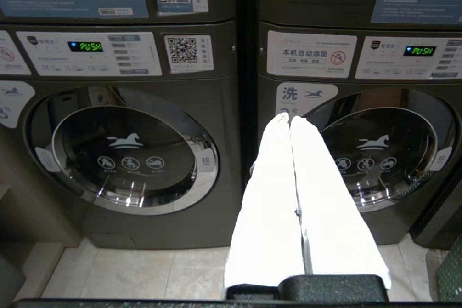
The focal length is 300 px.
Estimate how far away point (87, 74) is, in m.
0.688
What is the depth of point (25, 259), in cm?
122.5
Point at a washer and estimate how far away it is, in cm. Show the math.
Pixel: (124, 129)
Edge pixels: (7, 137), (238, 134)
Size in pixels = √((238 − 7)² + (137 − 134)²) = 231 px
Physical size ≈ 64.0 cm
Depth = focal length × physical size / size in pixels = 300 × 64.0 / 231 = 83.1 cm
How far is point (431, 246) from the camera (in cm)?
132.6
